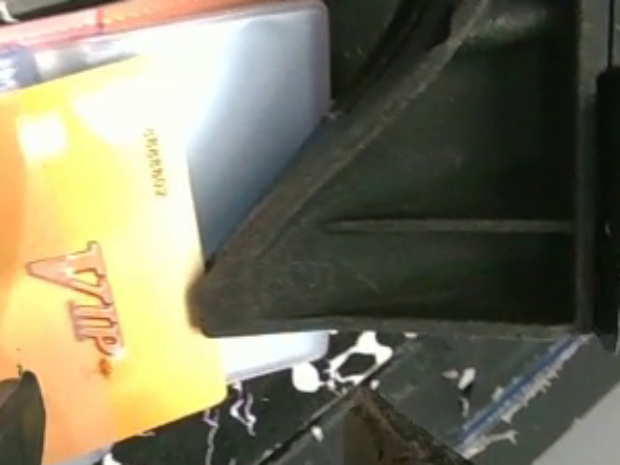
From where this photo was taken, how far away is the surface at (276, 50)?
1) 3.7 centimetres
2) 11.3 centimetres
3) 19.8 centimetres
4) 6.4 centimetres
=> 3
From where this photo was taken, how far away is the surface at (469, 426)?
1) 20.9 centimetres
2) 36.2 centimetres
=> 2
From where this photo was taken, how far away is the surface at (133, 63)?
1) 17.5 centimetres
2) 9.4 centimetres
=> 1
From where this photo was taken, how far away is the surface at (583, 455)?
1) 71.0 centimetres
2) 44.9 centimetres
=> 2
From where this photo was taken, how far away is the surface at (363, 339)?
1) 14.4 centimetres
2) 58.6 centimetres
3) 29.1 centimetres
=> 3
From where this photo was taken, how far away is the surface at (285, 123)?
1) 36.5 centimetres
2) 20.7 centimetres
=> 2
